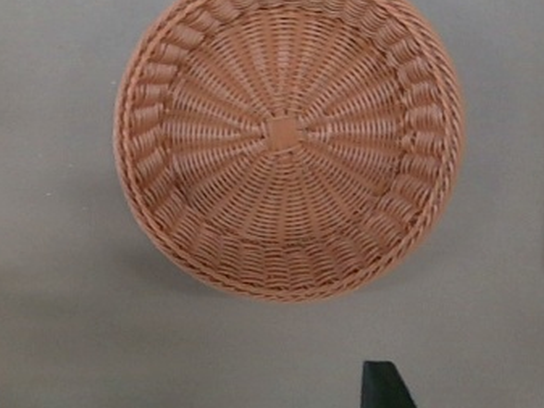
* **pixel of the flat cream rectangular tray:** Not in frame
